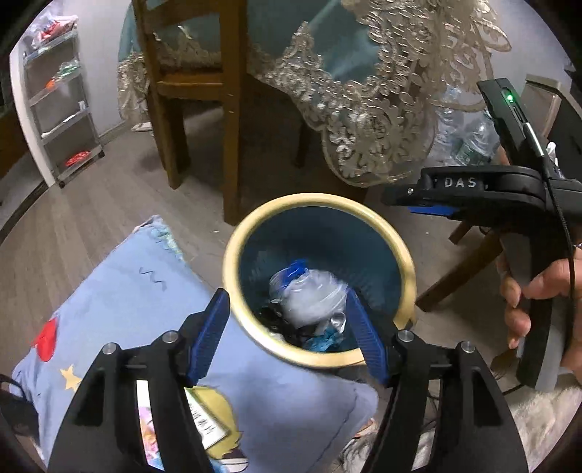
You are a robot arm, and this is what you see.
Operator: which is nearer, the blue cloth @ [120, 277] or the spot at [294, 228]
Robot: The blue cloth @ [120, 277] is nearer the lens.
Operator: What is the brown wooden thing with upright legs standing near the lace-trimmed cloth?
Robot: It looks like a wooden chair.
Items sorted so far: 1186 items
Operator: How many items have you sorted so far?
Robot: 1186 items
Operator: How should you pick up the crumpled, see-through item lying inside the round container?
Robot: Pinch a loose fold of it and lift slowly, so it doesn't slip or tear.
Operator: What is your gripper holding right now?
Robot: Nothing, it's empty.
